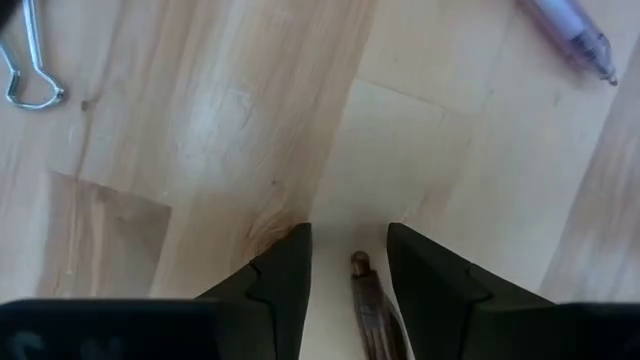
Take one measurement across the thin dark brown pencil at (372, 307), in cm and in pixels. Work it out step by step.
True size ≈ 1.2 cm
Endpoints: (355, 311), (390, 303)
Apparent size = √((390 − 355)² + (311 − 303)²) = 36 px
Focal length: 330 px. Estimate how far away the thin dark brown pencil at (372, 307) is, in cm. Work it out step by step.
Distance from the camera = focal length × true size / apparent size = 330 × 1.2 / 36 = 11.0 cm
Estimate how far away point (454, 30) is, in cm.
10.3
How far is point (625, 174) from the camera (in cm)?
11.2
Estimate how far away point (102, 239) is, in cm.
10.2
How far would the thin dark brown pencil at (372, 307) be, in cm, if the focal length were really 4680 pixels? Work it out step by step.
Distance from the camera = focal length × true size / apparent size = 4680 × 1.2 / 36 = 156.0 cm
